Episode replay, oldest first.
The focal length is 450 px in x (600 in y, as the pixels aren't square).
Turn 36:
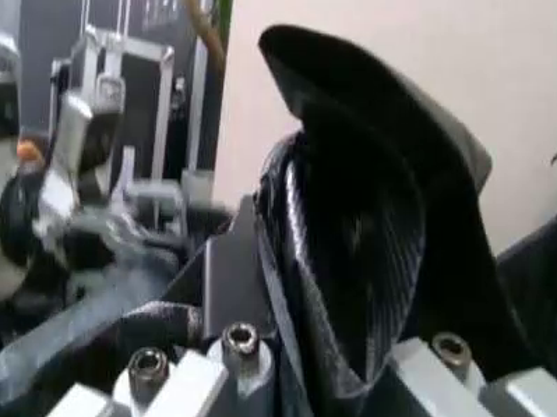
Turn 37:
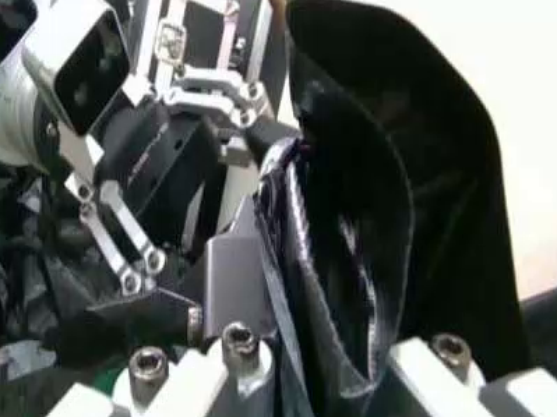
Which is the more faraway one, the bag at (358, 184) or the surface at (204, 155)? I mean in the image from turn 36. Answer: surface at (204, 155)
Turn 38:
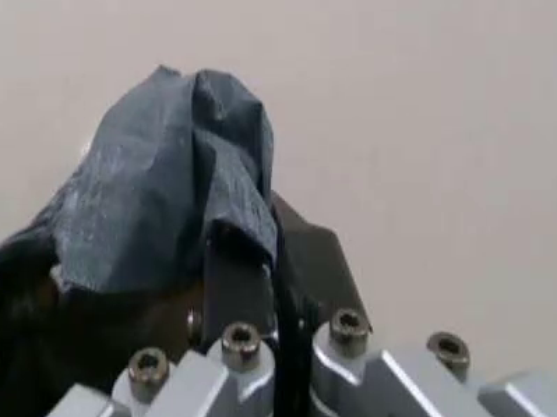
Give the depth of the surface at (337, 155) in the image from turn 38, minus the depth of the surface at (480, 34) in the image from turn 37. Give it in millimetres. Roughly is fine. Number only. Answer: -166
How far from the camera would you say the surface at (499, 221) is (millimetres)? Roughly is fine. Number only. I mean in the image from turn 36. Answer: 460
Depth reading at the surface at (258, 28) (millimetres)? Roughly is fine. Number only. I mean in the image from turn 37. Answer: 1489
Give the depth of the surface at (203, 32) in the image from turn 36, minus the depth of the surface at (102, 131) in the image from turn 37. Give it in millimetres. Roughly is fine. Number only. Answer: 1028
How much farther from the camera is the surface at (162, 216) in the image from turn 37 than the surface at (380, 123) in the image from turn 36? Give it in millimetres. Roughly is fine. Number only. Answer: 127
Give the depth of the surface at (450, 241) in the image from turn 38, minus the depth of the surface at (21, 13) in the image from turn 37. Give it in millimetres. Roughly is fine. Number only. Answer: 96
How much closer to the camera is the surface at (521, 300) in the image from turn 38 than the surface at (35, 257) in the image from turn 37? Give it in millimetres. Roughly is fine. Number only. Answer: 508
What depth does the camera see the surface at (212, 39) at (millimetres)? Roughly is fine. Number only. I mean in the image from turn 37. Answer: 1196
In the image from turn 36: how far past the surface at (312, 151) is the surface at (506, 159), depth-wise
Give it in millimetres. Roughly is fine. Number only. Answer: 331
